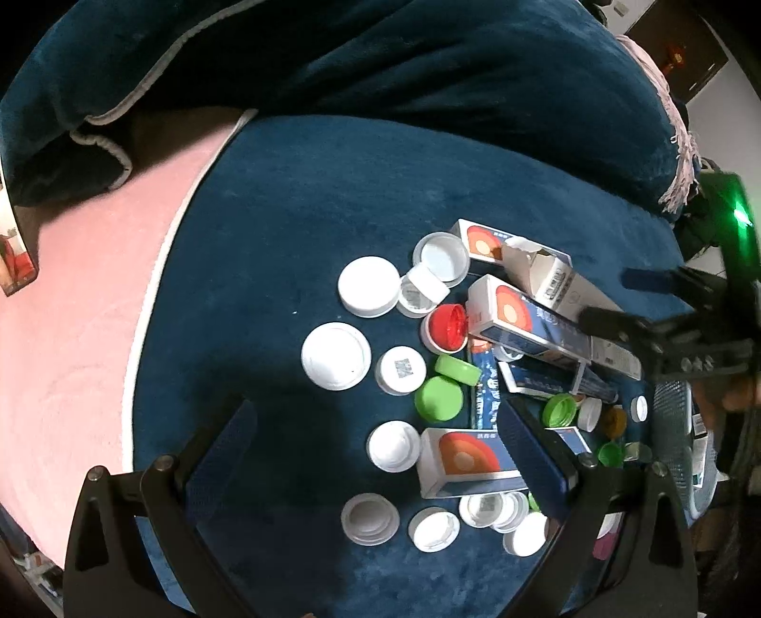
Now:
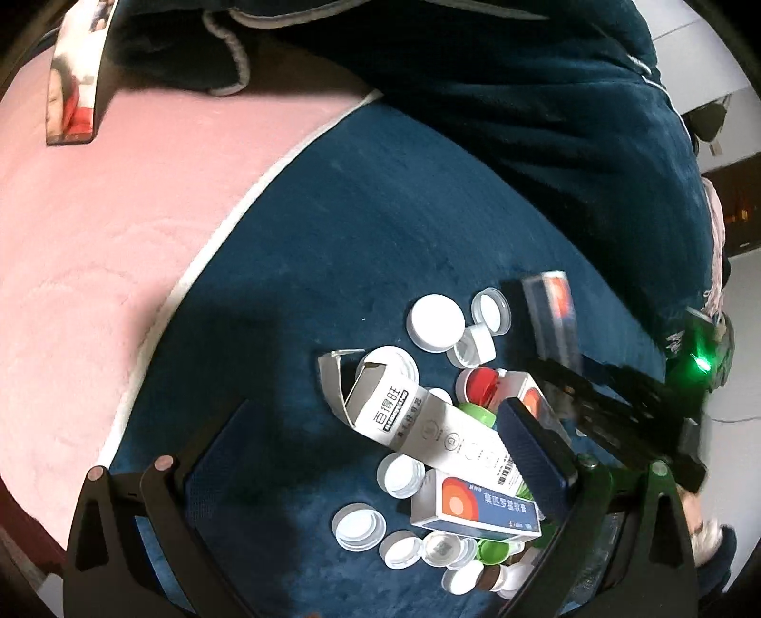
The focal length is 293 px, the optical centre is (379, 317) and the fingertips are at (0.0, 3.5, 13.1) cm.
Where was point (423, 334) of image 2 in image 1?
[356, 302]
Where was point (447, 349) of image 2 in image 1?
[393, 305]
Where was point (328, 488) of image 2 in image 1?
[325, 485]
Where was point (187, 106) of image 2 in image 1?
[95, 210]
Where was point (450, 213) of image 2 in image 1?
[359, 180]
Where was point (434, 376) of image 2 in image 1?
[392, 337]
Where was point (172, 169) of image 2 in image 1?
[101, 265]
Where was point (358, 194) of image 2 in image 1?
[257, 206]
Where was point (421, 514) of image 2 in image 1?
[429, 482]
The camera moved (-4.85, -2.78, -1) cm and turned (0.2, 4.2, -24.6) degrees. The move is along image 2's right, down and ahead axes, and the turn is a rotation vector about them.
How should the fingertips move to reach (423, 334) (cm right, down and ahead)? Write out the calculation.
Same point in image 1: (356, 302)
Lens distortion: small
Corrected for the turn = (356, 302) rotated by (-0.2, -4.2, 24.6) degrees = (343, 290)
Shift in x = 343 − 423 = -80 px
Pixels from centre = 343 − 379 = -36 px
Depth = (focal length × move right − pixels from centre × move ahead) / shift = (293 × (-4.85) − (-36) × (-1)) / (-80) = (-1421.05 − 36) / (-80) = -1457.05 / (-80) = 18.2 cm
Right of the camera = (x − centre x) × depth / focal length = (423 − 379) × 18.2 / 293 = 2.7 cm
Down from the camera = (y − centre y) × depth / focal length = (334 − 317) × 18.2 / 293 = 1.1 cm
Offset = (right, down, depth) − fingertips = (2.7, 1.1, 18.2) − (0.0, 3.5, 13.1) = (2.7, -2.4, 5.1) cm
Would closing now pinch that exact spot? no
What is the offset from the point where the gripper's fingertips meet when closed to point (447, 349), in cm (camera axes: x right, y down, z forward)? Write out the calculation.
Same point in image 1: (393, 305)
Lens distortion: small
Corrected for the turn = (393, 305) rotated by (-0.2, -4.2, 24.6) degrees = (376, 308)
Shift in x = 376 − 447 = -71 px
Pixels from centre = 376 − 379 = -3 px
Depth = (focal length × move right − pixels from centre × move ahead) / shift = (293 × (-4.85) − (-3) × (-1)) / (-71) = (-1421.05 − 3) / (-71) = -1424.05 / (-71) = 20.1 cm
Right of the camera ≈ 4.8 cm
Down from the camera ≈ 2.3 cm
Offset = (right, down, depth) − fingertips = (4.8, 2.3, 20.1) − (0.0, 3.5, 13.1) = (4.8, -1.2, 7.0) cm
Would closing now pinch that exact spot? no
